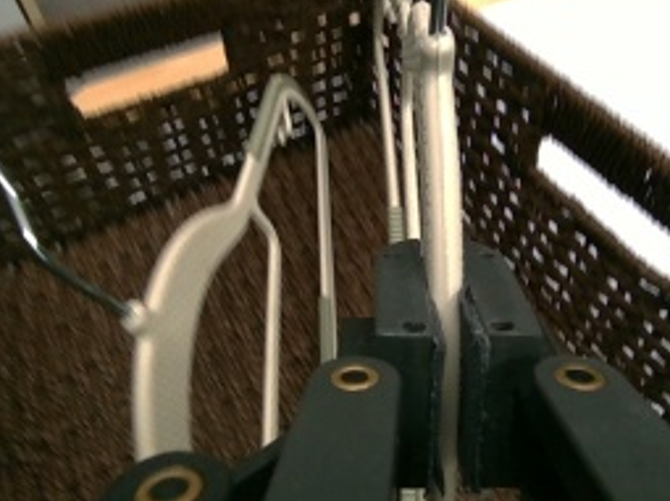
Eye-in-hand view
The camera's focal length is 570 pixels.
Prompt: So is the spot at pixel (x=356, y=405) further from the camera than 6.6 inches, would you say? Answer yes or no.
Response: no

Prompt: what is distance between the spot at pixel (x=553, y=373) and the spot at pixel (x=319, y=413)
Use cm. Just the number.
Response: 3.1

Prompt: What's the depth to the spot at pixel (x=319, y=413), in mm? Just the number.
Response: 67

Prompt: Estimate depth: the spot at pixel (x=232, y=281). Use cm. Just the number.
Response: 31.0

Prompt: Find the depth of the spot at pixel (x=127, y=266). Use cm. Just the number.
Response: 31.6

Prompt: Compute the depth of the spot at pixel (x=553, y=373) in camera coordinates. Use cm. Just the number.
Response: 7.2

